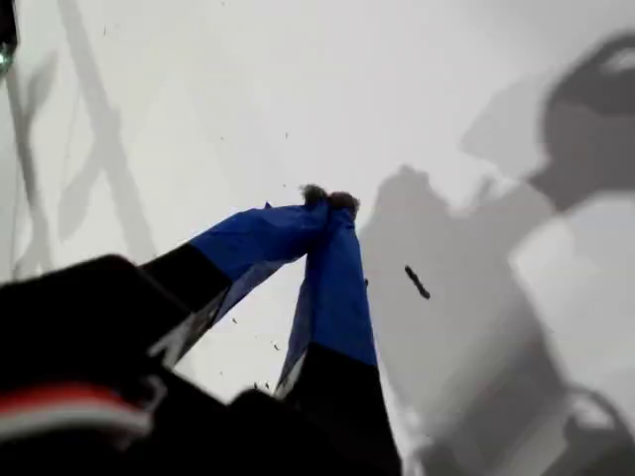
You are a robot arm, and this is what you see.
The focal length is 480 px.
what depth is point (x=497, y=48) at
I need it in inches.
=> 7.5
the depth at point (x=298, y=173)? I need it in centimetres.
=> 24.8
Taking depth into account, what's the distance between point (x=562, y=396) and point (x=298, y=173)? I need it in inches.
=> 5.9
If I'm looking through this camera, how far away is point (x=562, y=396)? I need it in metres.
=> 0.170
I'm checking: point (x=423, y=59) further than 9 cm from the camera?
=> Yep.
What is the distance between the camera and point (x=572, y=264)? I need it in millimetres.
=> 170
